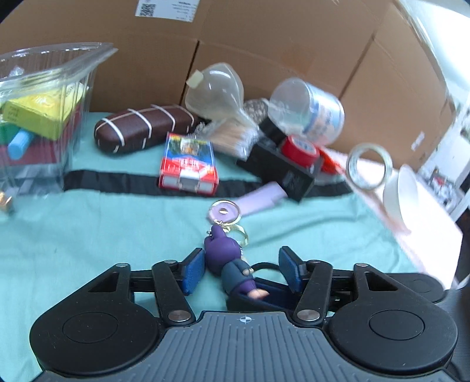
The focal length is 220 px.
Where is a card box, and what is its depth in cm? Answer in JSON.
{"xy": [189, 164], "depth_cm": 22.5}
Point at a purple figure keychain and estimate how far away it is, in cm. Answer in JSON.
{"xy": [228, 261], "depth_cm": 14.2}
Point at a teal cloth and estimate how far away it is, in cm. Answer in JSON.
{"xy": [88, 235], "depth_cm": 13.8}
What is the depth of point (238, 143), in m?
0.259
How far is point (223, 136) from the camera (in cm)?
27.6
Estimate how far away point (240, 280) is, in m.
0.126
